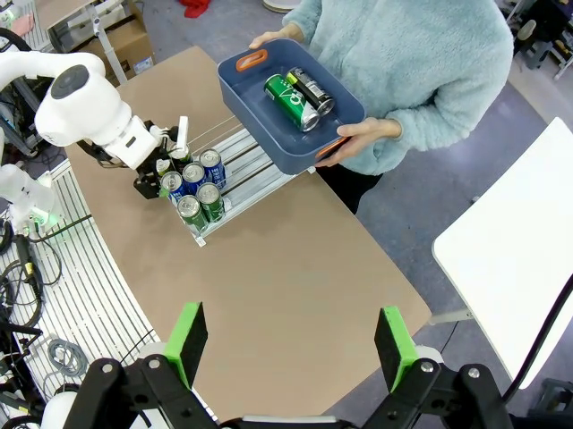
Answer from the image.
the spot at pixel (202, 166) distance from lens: 723 millimeters
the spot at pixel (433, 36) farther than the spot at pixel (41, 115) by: 97 millimeters
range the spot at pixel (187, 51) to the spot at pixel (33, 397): 1340 millimeters
